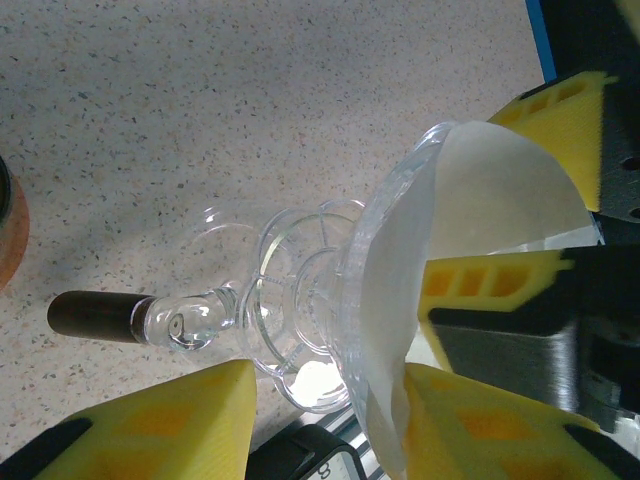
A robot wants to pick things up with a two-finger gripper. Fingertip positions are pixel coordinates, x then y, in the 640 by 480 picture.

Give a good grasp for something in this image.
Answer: [[146, 268], [148, 372]]

